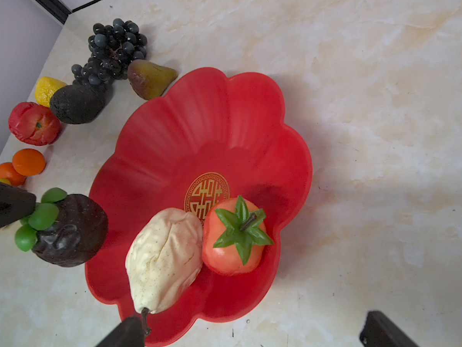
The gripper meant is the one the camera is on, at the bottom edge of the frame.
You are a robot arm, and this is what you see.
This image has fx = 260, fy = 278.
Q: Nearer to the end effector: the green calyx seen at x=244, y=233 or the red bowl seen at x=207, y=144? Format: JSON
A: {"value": "green calyx"}
